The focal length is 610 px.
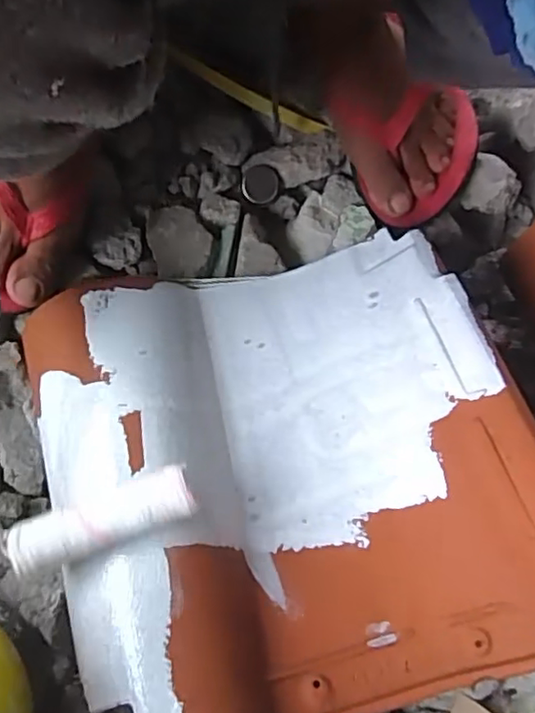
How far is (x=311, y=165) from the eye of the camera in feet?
1.78

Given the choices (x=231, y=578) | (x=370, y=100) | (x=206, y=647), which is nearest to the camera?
(x=206, y=647)

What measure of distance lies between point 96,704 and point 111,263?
326 millimetres

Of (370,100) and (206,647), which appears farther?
(370,100)

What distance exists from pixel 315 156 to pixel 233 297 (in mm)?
154

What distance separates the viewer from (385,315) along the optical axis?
1.485 feet

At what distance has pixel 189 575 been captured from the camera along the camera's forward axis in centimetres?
34.9

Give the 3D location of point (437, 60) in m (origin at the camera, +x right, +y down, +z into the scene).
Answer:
(0.113, -0.196, 0.425)

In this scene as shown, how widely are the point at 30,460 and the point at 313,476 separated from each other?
226 millimetres

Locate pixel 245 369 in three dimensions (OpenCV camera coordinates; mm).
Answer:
(-17, 11, 455)

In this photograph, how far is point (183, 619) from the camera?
13.15 inches

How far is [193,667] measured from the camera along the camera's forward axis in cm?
32.3

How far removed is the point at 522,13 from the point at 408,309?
24.7cm

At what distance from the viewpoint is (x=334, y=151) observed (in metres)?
0.55

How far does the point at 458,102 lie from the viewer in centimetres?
54.9

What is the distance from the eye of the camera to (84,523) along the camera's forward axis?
12.90 inches

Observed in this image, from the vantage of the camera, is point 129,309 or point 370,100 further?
point 370,100

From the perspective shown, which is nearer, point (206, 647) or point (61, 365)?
point (206, 647)

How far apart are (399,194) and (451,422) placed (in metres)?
0.22

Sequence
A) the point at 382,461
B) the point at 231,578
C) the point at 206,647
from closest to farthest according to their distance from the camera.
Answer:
1. the point at 206,647
2. the point at 231,578
3. the point at 382,461

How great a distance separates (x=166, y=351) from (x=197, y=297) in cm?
6.3

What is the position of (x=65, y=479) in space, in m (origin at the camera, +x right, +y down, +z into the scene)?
(-0.130, 0.080, 0.382)

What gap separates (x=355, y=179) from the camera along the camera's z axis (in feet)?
1.80
